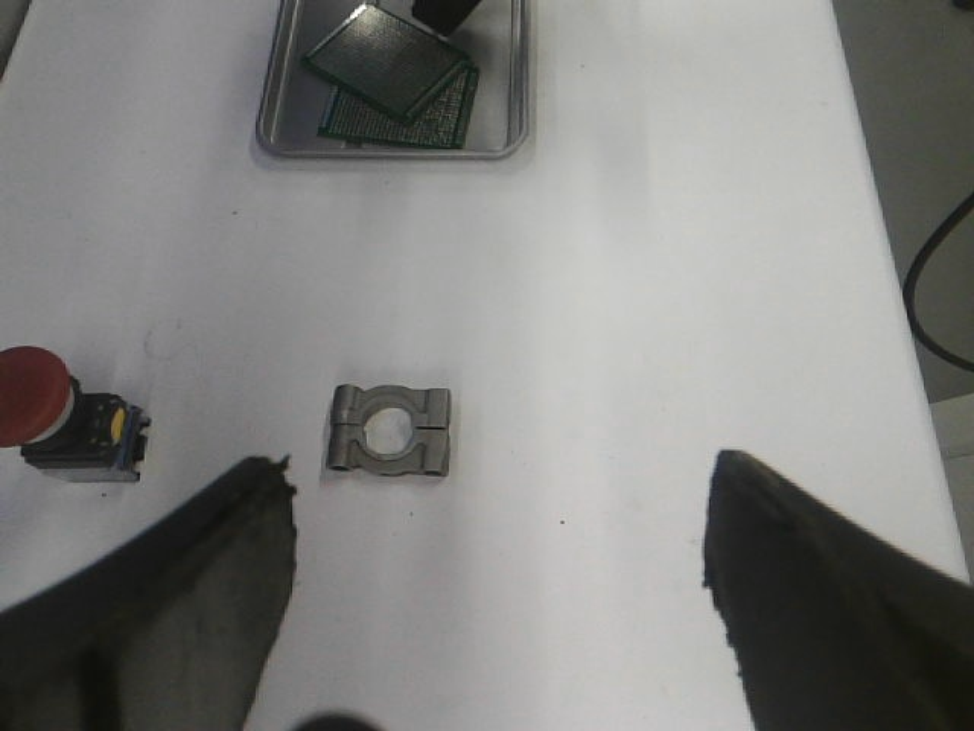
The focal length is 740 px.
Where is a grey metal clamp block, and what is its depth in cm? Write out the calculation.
Location: (391, 431)
Edges: (333, 426), (448, 434)
Apparent span = sqrt((448 - 333)**2 + (434 - 426)**2) = 115 px
True span ~ 5.1 cm
Distance = focal length * true span / apparent span = 740 * 5.1 / 115 = 32.8 cm
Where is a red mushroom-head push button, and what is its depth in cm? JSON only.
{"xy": [61, 419], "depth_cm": 28.2}
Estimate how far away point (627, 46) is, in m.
0.43
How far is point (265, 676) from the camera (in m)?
0.30
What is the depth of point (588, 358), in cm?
35.4
